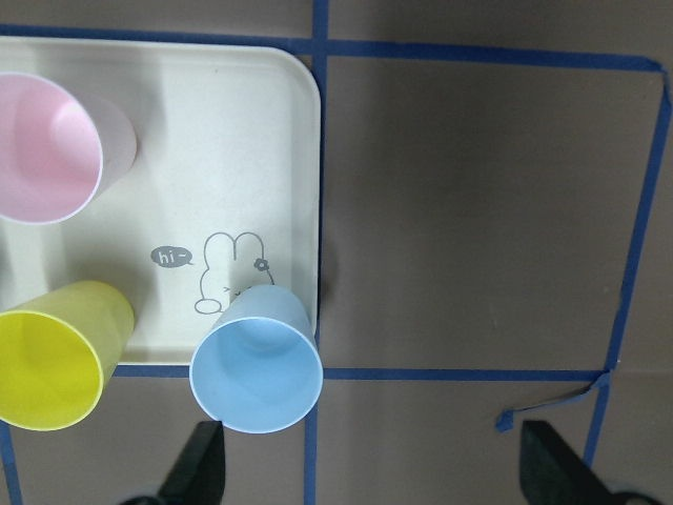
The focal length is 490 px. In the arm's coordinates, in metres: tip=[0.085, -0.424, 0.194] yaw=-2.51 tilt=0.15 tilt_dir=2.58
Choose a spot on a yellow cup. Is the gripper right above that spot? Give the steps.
Yellow cup: pixel (64, 339)
Going straight down, the gripper lands at: (342, 265)
Gap right in the image ≈ -0.192 m
Gap up in the image ≈ -0.038 m
Image right, in the arm's axes = (cos(yaw), sin(yaw)) = (cos(-2.51), sin(-2.51)) = (-0.807, -0.590)
Image up, in the arm's axes = (-sin(yaw), cos(yaw)) = (0.590, -0.807)
Move = gap right * image right + gap up * image up = -0.192 * (-0.807, -0.590) + (-0.038) * (0.590, -0.807) = (0.133, 0.144) m
New position = tip + move = (0.085, -0.424) + (0.133, 0.144) = (0.218, -0.280) m
Length of the move = sqrt(0.133^2 + 0.144^2) = 0.196 m
Lined up (within 0.02 m)? 0.196 >= 0.02, so no
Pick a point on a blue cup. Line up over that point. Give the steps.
Blue cup: pixel (256, 368)
Going straight down, the gripper lands at: (342, 265)
Gap right in the image ≈ -0.064 m
Gap up in the image ≈ -0.067 m
Image right, in the arm's axes = (cos(yaw), sin(yaw)) = (cos(-2.51), sin(-2.51)) = (-0.807, -0.590)
Image up, in the arm's axes = (-sin(yaw), cos(yaw)) = (0.590, -0.807)
Move = gap right * image right + gap up * image up = -0.064 * (-0.807, -0.590) + (-0.067) * (0.590, -0.807) = (0.012, 0.092) m
New position = tip + move = (0.085, -0.424) + (0.012, 0.092) = (0.097, -0.332) m
Length of the move = sqrt(0.012^2 + 0.092^2) = 0.093 m
Lined up to begin with (within 0.02 m)? 0.093 >= 0.02, so no
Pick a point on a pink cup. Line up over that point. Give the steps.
Pink cup: pixel (66, 146)
Going straight down, the gripper lands at: (342, 265)
Gap right in the image ≈ -0.176 m
Gap up in the image ≈ 0.090 m
Image right, in the arm's axes = (cos(yaw), sin(yaw)) = (cos(-2.51), sin(-2.51)) = (-0.807, -0.590)
Image up, in the arm's axes = (-sin(yaw), cos(yaw)) = (0.590, -0.807)
Move = gap right * image right + gap up * image up = -0.176 * (-0.807, -0.590) + 0.090 * (0.590, -0.807) = (0.195, 0.031) m
New position = tip + move = (0.085, -0.424) + (0.195, 0.031) = (0.280, -0.393) m
Length of the move = sqrt(0.195^2 + 0.031^2) = 0.197 m
Lined up to begin with (within 0.02 m)? 0.197 >= 0.02, so no
